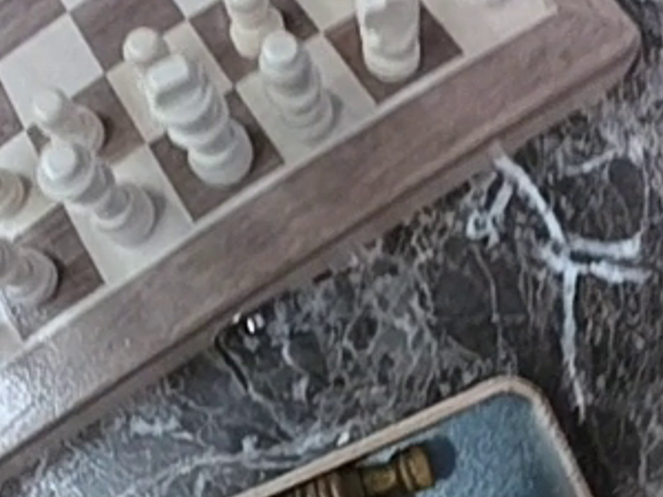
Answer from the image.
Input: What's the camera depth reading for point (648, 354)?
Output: 21.2 centimetres
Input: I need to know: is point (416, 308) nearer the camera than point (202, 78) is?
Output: no
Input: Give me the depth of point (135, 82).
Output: 22.3 centimetres
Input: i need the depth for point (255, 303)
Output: 21.4 centimetres
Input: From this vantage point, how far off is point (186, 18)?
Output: 22.7 centimetres
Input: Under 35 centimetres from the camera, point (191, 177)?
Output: yes
